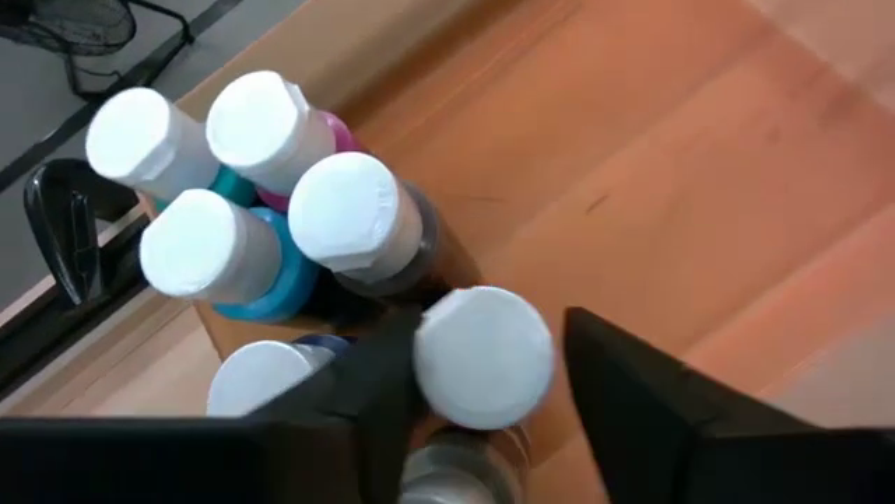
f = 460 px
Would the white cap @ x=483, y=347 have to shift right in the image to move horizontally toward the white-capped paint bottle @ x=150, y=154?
no

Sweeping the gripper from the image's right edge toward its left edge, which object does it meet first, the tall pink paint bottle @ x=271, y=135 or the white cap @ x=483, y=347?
the white cap

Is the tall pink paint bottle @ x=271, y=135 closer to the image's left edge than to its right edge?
yes

